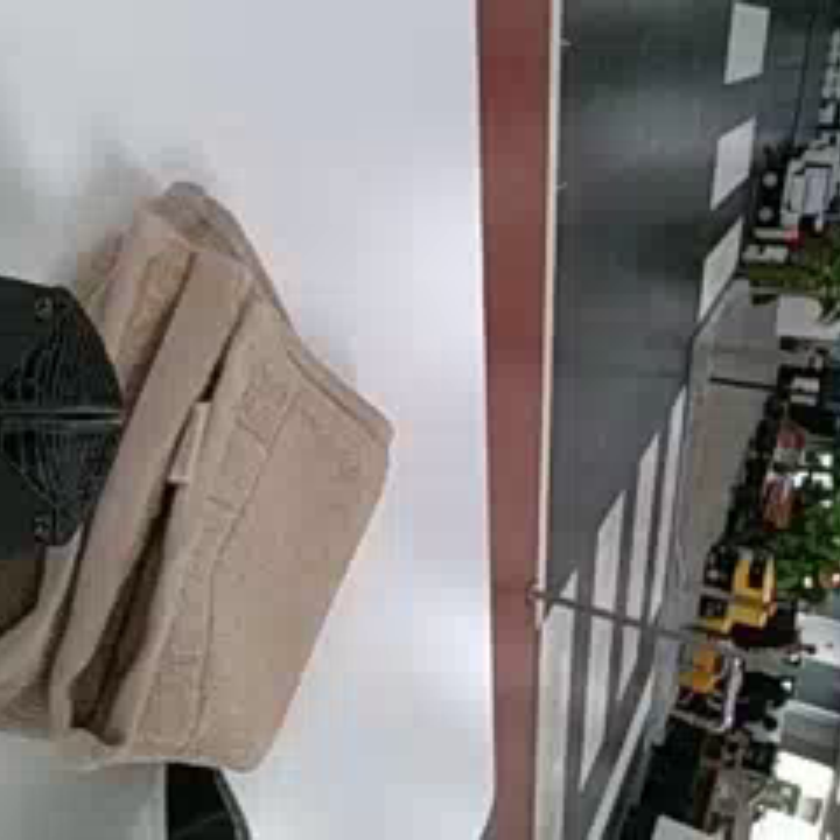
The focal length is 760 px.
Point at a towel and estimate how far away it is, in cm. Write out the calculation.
Pixel: (117, 645)
Endpoints: (9, 729), (301, 344)
Span in pixels = sqrt((301 - 9)^2 + (729 - 344)^2) = 483 px
True span: about 18.0 cm
Depth = focal length * true span / span in pixels = 760 * 18.0 / 483 = 28.3 cm
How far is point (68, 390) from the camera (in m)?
0.179
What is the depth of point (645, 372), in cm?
481.0
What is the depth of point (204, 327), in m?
0.278
